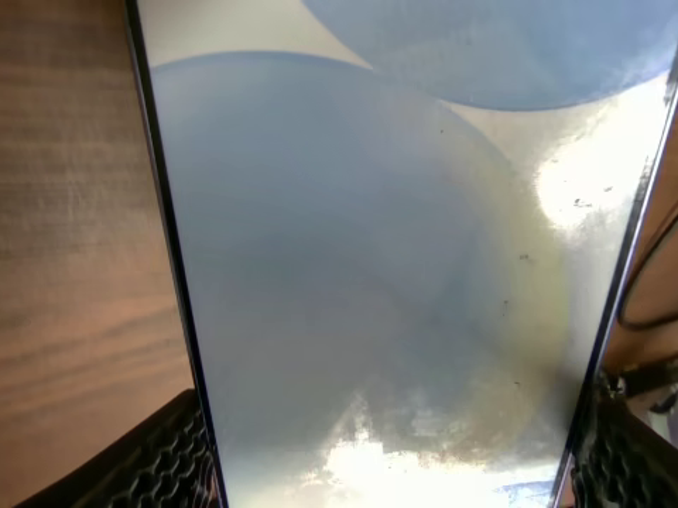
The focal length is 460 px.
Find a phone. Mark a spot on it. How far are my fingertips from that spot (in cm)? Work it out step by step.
Where the fingertips would meet: at (369, 417), depth ≈ 9.5 cm
Phone: at (406, 143), depth ≈ 6.9 cm
Ahead = object depth − fingertip depth = 6.9 − 9.5 = -2.6 cm
Right of the fingertips ≈ 0.6 cm
Down from the fingertips ≈ -5.0 cm
Distance = √(ahead² + right² + down²) = √((-2.6)² + 0.6² + (-5.0)²) = 5.7 cm
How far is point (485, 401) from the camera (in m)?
0.088
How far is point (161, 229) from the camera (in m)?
0.146
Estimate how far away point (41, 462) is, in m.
0.206
